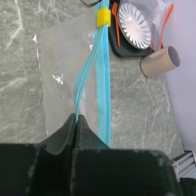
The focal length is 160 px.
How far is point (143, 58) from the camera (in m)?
0.636
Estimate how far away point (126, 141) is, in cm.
49.8
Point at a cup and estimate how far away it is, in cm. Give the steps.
Position in the image: (161, 61)
Endpoints: (155, 52), (164, 72)
Span in pixels = sqrt((164 - 155)**2 + (72 - 52)**2) = 22 px
Real span ~ 8.3 cm
Distance = focal length * real span / span in pixels = 160 * 8.3 / 22 = 60.4 cm
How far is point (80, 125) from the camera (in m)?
0.111
